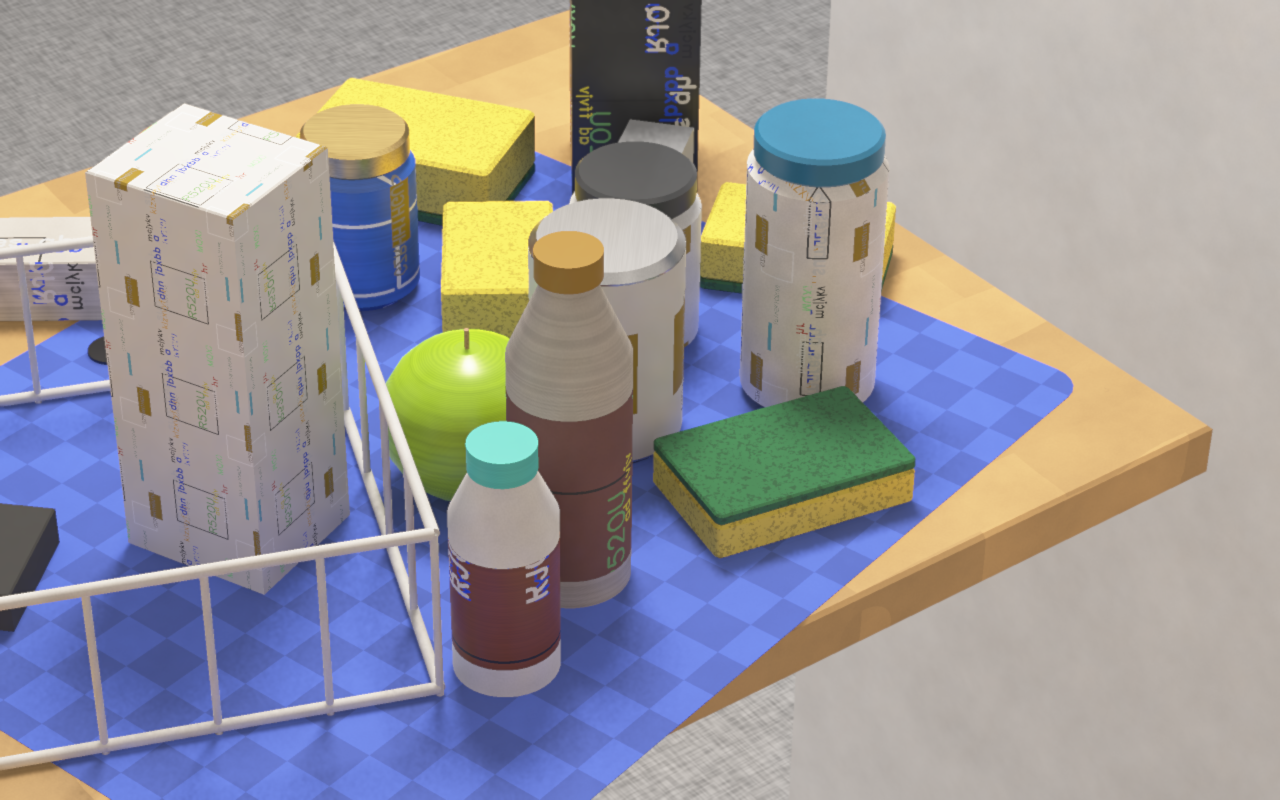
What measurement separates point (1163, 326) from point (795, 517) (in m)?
0.508

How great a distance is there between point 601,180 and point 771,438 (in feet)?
0.521

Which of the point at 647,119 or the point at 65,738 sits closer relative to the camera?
the point at 65,738

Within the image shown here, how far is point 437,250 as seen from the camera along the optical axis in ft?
5.048

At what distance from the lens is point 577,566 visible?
1.278 meters

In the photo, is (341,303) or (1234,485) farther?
(1234,485)

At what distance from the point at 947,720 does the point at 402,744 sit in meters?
0.950

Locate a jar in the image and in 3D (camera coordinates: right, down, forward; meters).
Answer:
(813,251), at (0.081, -0.070, 1.351)

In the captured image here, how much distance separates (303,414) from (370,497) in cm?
8.3

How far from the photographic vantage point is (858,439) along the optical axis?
1356mm

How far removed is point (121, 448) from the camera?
50.97 inches

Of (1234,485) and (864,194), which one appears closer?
(864,194)

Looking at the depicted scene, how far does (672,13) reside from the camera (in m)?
1.509

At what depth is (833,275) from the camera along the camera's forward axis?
4.459ft

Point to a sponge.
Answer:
(487, 263)

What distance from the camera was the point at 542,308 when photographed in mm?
1220

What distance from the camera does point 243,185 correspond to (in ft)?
3.953

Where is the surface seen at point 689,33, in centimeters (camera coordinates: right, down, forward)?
(2.6, -19.3, 151.6)

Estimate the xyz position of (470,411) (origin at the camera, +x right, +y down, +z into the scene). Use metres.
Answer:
(-0.077, 0.005, 1.306)
